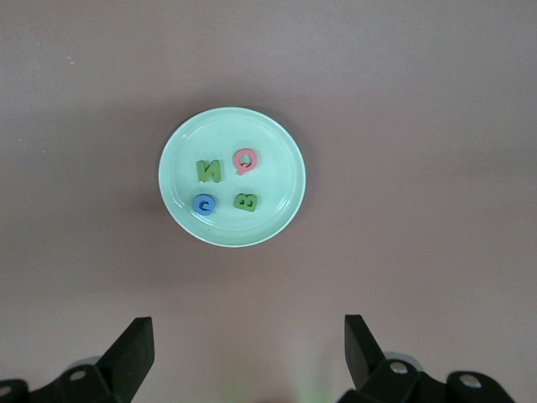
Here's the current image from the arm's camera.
Measure how far the mint green plate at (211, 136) is from the gripper's fingertips. (in metres) Leave out the unit.
0.32
